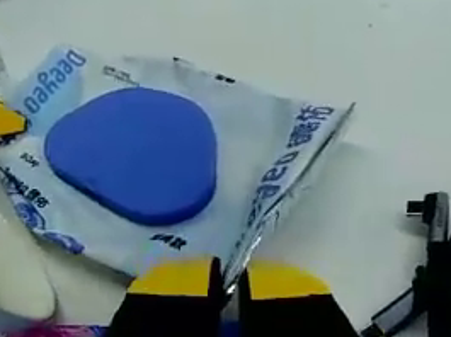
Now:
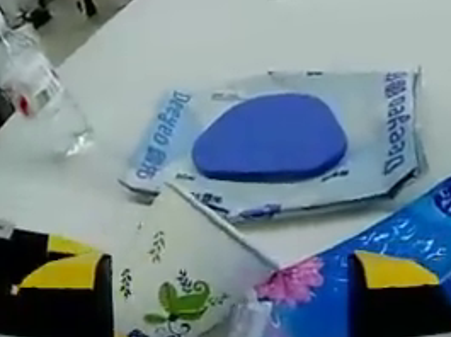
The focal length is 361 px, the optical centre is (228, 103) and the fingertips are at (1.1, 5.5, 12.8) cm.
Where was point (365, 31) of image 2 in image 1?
[321, 28]
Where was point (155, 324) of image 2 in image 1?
out of view
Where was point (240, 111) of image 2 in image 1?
[120, 99]
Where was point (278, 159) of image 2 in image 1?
[121, 183]
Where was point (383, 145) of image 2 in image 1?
[241, 222]
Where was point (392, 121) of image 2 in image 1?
[262, 190]
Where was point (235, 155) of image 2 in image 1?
[83, 157]
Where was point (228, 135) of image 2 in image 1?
[91, 126]
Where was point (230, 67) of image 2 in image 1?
[153, 32]
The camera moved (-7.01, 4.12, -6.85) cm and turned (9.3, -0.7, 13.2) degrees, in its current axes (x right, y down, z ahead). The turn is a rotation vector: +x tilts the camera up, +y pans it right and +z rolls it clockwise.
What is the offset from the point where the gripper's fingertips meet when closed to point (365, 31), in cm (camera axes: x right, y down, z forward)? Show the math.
In image 1: (321, 28)
Lens distortion: too large to triangulate
Estimated depth ≈ 32.1 cm
Right of the camera ≈ 13.0 cm
Down from the camera ≈ -6.8 cm
From the fingertips = (right, down, depth) - fingertips = (13.0, -6.8, 32.1) - (1.1, 5.5, 12.8) = (11.9, -12.3, 19.3) cm
Between the fingers? no
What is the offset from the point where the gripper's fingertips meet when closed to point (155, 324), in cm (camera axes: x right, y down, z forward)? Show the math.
In image 1: out of view, so can't triangulate
Estimated depth ≈ 13.3 cm
Right of the camera ≈ -3.2 cm
Down from the camera ≈ 9.6 cm
From the fingertips = (right, down, depth) - fingertips = (-3.2, 9.6, 13.3) - (1.1, 5.5, 12.8) = (-4.3, 4.1, 0.5) cm
Between the fingers? no
